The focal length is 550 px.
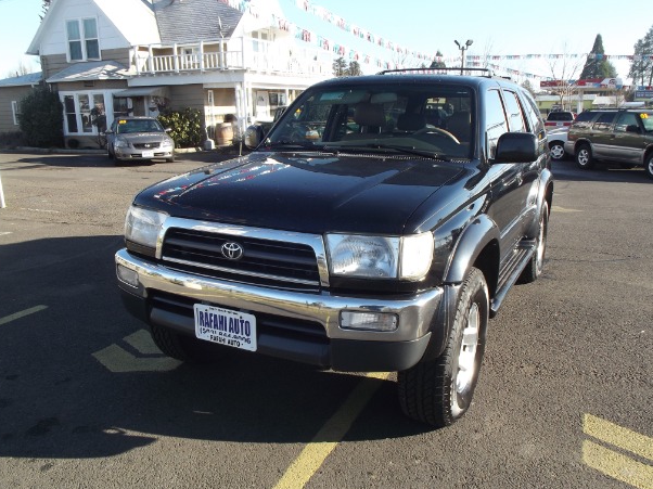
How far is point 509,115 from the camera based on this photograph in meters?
4.45

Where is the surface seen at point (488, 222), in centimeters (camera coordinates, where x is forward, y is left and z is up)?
(320, -95, 13)

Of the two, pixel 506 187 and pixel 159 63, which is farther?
pixel 159 63

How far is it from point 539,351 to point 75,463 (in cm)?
309

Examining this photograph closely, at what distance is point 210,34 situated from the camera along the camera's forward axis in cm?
2566

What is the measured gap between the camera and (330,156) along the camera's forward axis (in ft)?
12.2

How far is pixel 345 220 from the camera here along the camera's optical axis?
2534 mm

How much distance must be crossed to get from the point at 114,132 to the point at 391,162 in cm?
1671

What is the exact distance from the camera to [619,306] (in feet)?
16.2

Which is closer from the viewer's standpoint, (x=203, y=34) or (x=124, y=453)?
(x=124, y=453)

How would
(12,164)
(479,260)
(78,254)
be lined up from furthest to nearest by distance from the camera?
(12,164) > (78,254) > (479,260)

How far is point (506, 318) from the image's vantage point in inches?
185

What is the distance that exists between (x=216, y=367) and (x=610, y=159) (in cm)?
1467

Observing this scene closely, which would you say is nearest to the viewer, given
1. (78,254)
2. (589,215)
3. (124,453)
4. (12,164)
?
(124,453)

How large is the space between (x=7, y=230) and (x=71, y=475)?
21.2ft

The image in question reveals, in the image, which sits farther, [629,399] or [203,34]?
[203,34]

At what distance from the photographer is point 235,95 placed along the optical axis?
23.2 metres

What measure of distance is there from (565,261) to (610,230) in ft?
7.31

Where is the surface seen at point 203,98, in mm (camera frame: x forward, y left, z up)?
(23474, 5250, 6246)

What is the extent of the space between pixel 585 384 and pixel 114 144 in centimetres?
1660

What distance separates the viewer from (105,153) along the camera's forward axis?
2263 centimetres

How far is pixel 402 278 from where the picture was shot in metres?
2.50

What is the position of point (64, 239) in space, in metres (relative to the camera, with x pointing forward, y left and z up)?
(7.43, 3.52, 0.07)
